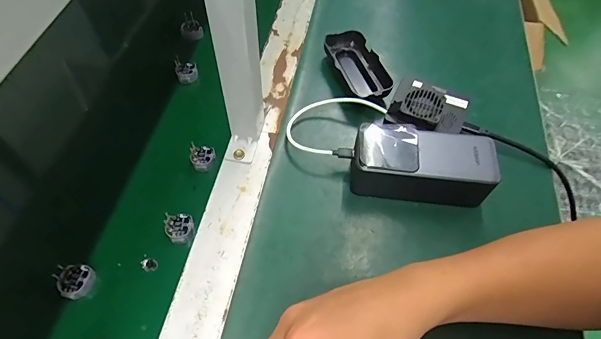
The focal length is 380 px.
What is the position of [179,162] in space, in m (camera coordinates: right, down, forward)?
(-0.128, -0.007, 0.409)

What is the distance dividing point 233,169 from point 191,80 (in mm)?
146

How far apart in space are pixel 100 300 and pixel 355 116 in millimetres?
318

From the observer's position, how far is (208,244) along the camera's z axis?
1.178 ft

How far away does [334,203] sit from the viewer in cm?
38.7

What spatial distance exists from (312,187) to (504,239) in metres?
0.18

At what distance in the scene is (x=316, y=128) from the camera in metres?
0.44

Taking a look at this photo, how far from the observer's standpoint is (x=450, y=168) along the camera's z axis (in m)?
0.35

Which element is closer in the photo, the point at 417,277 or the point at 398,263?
the point at 417,277

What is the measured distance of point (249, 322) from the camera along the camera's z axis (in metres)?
0.33

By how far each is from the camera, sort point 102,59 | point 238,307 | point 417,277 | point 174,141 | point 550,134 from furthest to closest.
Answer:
point 550,134
point 102,59
point 174,141
point 238,307
point 417,277

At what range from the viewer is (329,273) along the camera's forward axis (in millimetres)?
355

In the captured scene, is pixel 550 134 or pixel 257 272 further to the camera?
pixel 550 134

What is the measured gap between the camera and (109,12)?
2.579ft

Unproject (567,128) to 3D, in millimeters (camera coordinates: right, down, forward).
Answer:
(666, -103, 964)

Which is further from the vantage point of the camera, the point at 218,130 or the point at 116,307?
the point at 218,130

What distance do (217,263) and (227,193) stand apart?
72mm

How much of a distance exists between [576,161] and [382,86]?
0.73 meters

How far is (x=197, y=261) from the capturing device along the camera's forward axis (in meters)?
0.35

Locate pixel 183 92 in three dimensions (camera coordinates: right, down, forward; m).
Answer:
(-0.143, -0.094, 0.470)

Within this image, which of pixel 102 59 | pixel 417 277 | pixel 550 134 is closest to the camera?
pixel 417 277

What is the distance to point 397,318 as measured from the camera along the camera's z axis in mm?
243

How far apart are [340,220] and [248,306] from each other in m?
0.12
